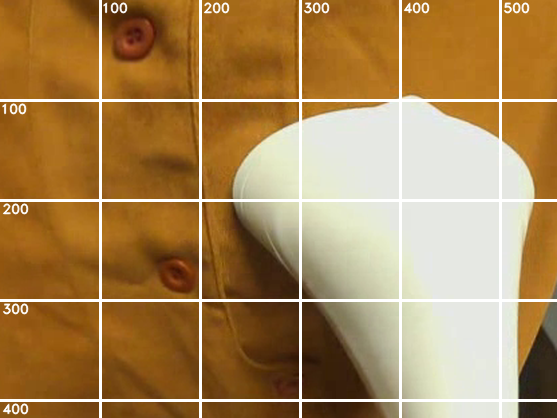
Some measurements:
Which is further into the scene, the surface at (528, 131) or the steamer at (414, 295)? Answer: surface at (528, 131)
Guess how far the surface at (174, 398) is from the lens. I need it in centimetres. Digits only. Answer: 18.9
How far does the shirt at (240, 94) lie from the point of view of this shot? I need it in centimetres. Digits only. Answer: 14.6
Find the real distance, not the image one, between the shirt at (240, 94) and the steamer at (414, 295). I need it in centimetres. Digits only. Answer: 9.5
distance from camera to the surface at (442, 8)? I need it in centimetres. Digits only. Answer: 13.2
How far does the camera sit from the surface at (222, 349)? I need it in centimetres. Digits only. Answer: 18.0
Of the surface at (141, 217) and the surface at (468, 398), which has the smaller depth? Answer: surface at (468, 398)
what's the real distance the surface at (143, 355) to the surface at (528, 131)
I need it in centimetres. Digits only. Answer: 19.4
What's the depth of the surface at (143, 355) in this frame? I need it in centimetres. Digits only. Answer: 18.2
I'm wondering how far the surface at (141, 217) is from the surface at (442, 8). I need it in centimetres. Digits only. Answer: 13.7
